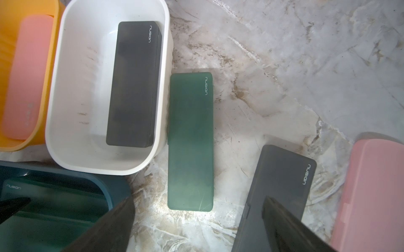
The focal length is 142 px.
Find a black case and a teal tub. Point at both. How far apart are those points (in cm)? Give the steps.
Black case: at (134, 83), depth ≈ 22.8 cm
Teal tub: at (93, 177), depth ≈ 18.1 cm
Difference across the image ≈ 13.0 cm
Depth difference = 22.8 - 18.1 = 4.7 cm
Distance = √(difference across the image² + depth difference²) = √(13.0² + 4.7²) = 13.8 cm
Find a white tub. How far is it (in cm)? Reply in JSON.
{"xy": [55, 87], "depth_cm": 19.9}
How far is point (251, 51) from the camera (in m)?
0.245
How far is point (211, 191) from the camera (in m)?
0.207
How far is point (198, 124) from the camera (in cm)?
21.6
